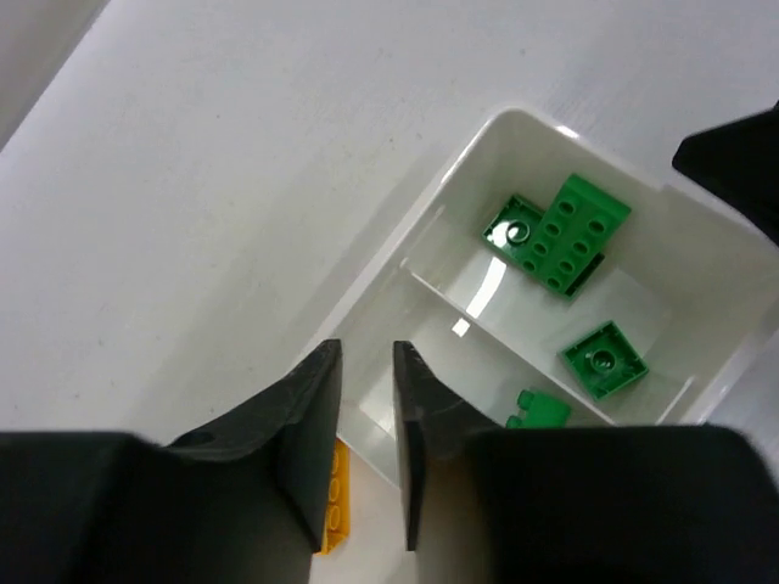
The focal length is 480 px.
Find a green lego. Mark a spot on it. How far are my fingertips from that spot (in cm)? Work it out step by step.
Where the fingertips would meet: at (373, 350), depth ≈ 14.9 cm
Green lego: at (601, 359), depth ≈ 26.0 cm
Ahead = object depth − fingertip depth = 26.0 − 14.9 = 11.1 cm
Right of the fingertips ≈ 12.1 cm
Down from the fingertips ≈ 1.7 cm
Straight-line distance = √(ahead² + right² + down²) = √(11.1² + 12.1² + 1.7²) = 16.5 cm
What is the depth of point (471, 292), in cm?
29.3
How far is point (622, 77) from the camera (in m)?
0.291
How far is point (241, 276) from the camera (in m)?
0.336
